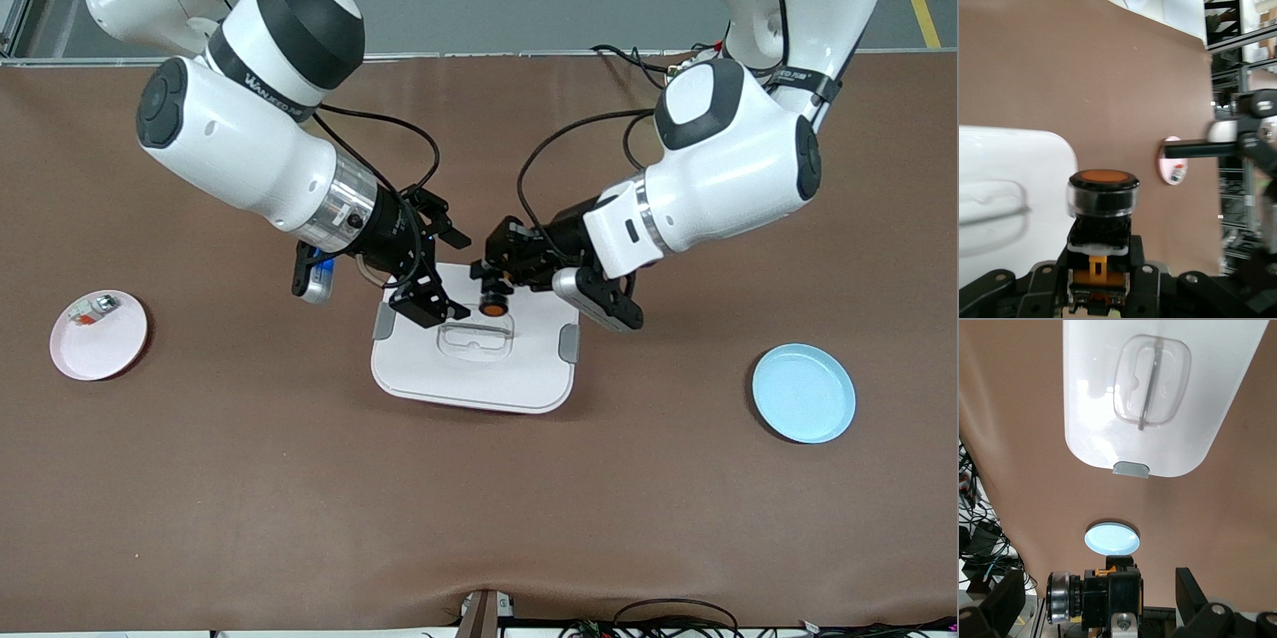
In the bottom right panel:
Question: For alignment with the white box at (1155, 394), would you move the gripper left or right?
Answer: right

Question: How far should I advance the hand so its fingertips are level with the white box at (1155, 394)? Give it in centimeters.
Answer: ~21.4 cm

